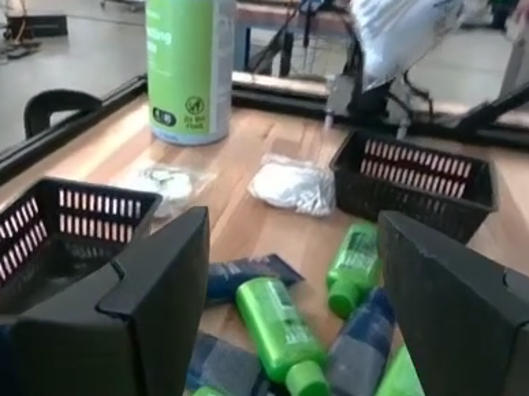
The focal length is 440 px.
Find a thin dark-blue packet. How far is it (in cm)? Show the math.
Location: (358, 351)
Edges: (336, 340), (388, 351)
Size in the image = sqrt((388 - 336)^2 + (351 - 340)^2) = 53 px
Physical size ≈ 3.5 cm
Distance from the camera = focal length * physical size / size in the image = 440 * 3.5 / 53 = 29.1 cm
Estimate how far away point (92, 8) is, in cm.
539.2
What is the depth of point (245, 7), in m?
1.760
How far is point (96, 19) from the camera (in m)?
5.192
